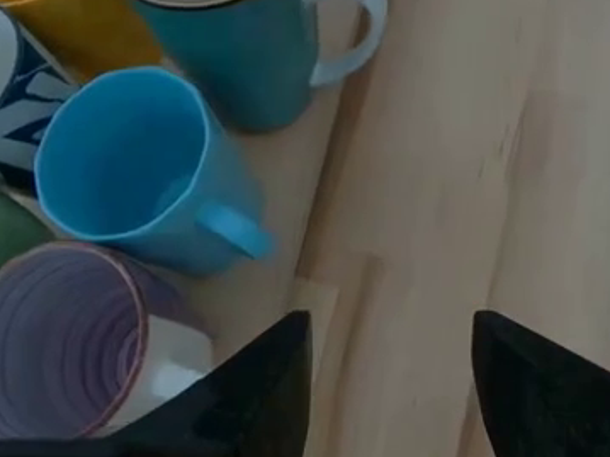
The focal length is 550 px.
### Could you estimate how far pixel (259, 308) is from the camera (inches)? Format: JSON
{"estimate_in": 12.4}

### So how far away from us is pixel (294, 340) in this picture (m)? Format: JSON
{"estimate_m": 0.089}

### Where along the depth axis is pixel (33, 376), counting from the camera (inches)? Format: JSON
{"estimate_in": 10.2}

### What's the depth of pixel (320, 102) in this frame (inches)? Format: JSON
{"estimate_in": 14.0}

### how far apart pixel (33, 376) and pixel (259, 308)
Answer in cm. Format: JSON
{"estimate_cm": 11.6}

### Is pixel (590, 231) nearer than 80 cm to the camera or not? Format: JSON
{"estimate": true}

